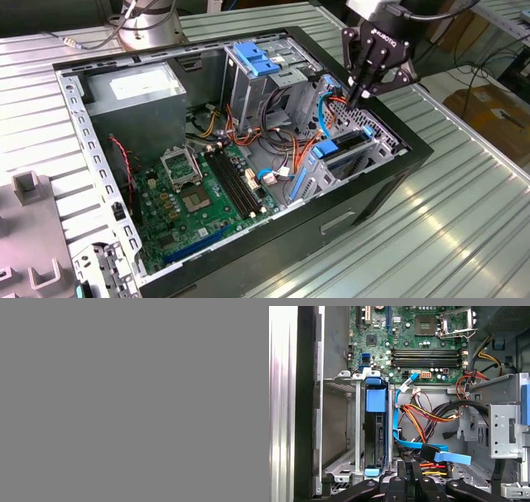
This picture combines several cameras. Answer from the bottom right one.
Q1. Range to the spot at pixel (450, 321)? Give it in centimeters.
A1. Close to 33 cm.

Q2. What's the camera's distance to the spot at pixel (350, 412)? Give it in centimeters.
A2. Somewhere near 35 cm.

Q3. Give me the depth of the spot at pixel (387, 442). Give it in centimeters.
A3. 20 cm.

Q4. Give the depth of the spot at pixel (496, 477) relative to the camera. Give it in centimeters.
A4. 18 cm from the camera.

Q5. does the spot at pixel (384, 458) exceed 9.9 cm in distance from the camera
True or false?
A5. True

